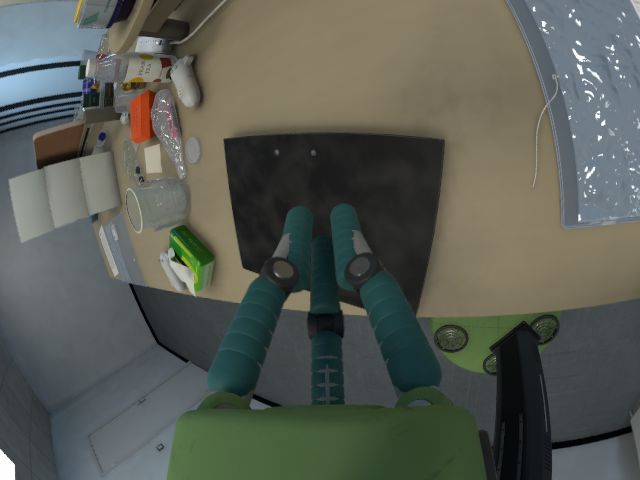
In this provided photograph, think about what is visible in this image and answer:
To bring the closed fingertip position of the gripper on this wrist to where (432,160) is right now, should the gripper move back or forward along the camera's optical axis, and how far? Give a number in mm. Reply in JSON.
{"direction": "forward", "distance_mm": 100}

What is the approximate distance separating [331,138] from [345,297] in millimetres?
217

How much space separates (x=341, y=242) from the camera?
10.6cm

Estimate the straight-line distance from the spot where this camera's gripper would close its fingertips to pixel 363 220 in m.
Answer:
0.175

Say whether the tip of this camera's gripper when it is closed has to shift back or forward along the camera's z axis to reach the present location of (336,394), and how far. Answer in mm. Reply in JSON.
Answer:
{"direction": "back", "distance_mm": 42}

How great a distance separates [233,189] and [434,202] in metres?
0.297

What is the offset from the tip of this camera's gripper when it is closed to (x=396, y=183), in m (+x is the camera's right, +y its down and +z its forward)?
(0.080, -0.059, 0.129)

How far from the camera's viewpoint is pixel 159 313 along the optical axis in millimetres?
3129

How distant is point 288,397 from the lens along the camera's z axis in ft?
6.590

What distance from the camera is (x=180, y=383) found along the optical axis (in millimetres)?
2668

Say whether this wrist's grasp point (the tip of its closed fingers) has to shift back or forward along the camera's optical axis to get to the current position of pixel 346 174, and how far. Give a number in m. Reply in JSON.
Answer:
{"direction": "forward", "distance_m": 0.154}

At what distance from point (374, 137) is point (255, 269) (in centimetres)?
30.1

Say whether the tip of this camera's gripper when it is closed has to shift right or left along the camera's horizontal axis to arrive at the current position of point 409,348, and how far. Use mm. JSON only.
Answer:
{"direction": "right", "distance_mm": 22}

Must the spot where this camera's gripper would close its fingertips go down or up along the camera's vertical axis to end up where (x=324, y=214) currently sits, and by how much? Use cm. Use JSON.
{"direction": "up", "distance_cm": 3.1}

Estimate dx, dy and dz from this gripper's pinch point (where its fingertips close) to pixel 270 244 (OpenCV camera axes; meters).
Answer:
(-0.079, 0.008, 0.263)

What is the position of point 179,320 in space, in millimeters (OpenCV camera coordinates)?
(-1736, 995, 2717)

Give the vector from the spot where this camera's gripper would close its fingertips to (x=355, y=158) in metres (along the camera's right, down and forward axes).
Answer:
(0.038, -0.089, 0.141)

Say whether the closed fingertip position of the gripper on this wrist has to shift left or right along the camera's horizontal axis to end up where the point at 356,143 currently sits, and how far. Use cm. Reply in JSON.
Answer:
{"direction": "right", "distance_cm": 3.8}

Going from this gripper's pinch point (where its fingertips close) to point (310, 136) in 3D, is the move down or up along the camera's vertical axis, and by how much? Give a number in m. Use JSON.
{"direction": "up", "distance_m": 0.122}

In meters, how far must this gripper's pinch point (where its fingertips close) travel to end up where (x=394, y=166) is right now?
0.163
